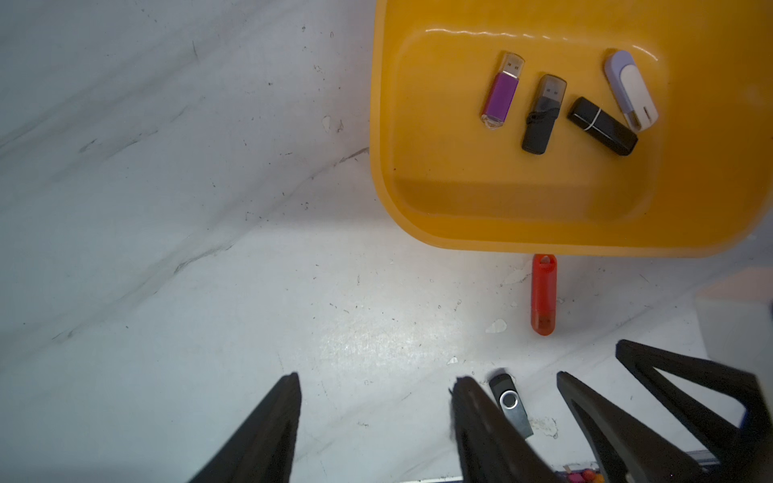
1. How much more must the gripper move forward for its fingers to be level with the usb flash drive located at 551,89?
167 mm
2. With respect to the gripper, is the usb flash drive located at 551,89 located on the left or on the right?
Right
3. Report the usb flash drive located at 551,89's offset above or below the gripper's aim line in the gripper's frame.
89 mm up
